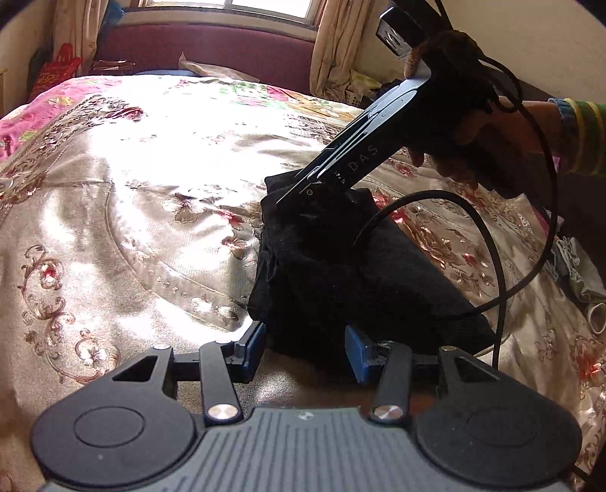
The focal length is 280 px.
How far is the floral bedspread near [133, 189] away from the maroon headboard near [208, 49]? 1.822 m.
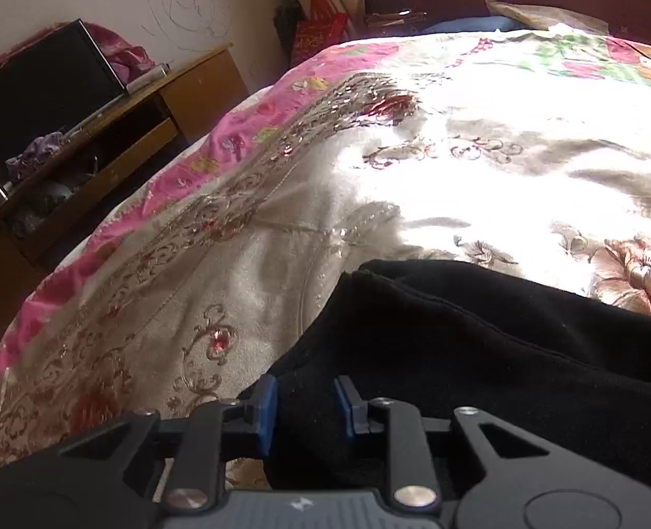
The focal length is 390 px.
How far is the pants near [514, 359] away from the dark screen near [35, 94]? 1.546 m.
